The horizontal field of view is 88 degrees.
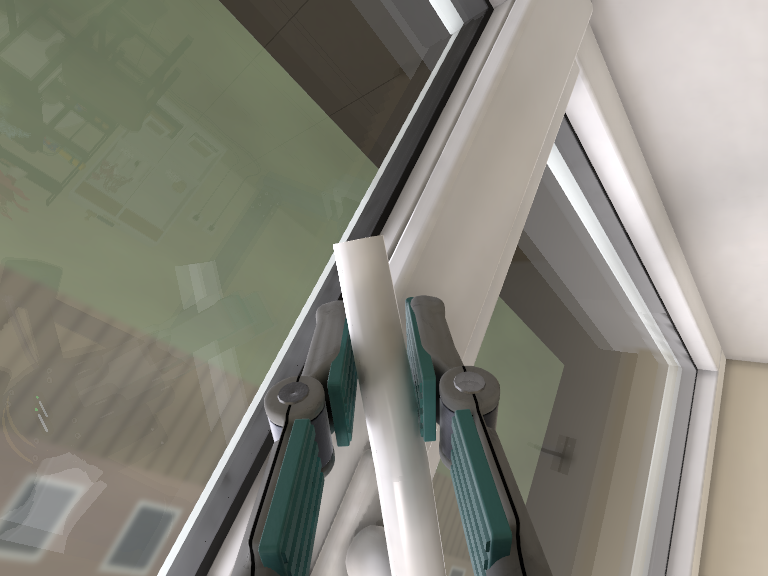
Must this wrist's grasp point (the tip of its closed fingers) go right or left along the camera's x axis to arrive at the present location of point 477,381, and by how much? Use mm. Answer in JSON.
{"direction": "right", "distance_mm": 24}

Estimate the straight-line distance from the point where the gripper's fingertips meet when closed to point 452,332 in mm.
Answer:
79

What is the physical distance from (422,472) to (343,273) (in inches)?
2.49

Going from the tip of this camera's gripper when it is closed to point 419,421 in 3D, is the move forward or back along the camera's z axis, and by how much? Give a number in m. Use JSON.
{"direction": "back", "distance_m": 0.019}

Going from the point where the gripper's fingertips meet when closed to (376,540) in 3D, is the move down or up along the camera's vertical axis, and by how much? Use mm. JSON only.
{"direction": "down", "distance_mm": 72}

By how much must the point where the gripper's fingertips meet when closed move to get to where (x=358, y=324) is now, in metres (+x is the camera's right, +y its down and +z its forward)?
(-0.007, -0.011, -0.022)

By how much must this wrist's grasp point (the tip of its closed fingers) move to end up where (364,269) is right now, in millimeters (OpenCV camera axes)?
(-5, -26, -25)

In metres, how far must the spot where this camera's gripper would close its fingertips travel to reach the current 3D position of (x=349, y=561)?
0.081

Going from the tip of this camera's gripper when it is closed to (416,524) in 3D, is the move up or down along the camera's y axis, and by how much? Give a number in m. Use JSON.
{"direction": "down", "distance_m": 0.049}

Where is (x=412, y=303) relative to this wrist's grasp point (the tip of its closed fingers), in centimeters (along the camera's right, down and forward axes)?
(1.0, -1.6, 0.2)

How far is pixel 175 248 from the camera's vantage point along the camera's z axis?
166.2cm

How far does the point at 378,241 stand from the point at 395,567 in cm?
10.0

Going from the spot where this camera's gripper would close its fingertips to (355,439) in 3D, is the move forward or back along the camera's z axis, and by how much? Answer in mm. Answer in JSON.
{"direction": "forward", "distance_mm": 31}

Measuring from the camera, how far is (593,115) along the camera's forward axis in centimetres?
38.2

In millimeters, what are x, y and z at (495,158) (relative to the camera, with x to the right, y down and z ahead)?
(64, -74, 229)

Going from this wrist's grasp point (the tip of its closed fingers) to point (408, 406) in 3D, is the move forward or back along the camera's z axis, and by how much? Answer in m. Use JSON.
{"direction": "back", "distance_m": 0.019}

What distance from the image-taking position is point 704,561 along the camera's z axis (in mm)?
629

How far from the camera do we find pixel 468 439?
8.5 cm

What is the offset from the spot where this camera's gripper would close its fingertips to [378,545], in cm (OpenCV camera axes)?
(-0.1, 7.2, 1.0)
